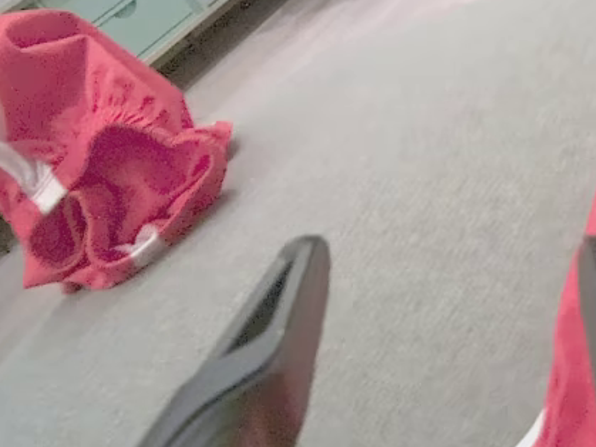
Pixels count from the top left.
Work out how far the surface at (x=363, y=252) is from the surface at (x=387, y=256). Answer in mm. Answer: 18 mm
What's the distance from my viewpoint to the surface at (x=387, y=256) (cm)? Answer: 29.9 cm
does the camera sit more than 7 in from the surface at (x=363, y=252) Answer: yep
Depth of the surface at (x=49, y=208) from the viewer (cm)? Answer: 47.3 cm
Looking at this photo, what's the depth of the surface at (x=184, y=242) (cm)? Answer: 45.0 cm
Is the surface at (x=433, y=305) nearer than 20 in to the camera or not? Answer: yep
